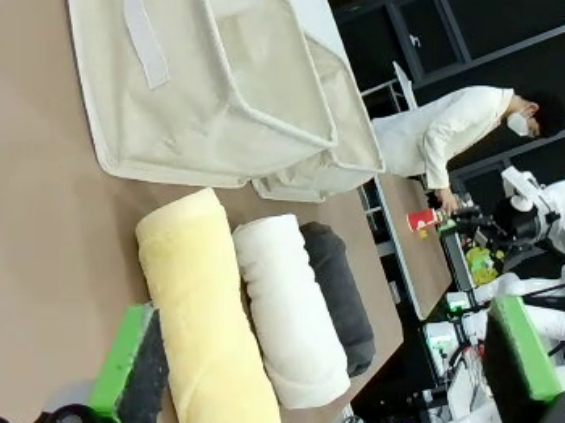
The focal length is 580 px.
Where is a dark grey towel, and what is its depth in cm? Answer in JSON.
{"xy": [326, 249], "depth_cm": 76.3}
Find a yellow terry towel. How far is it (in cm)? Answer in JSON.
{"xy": [226, 406], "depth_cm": 41.5}
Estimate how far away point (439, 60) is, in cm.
473.3
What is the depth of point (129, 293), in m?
0.443
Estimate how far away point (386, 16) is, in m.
4.910
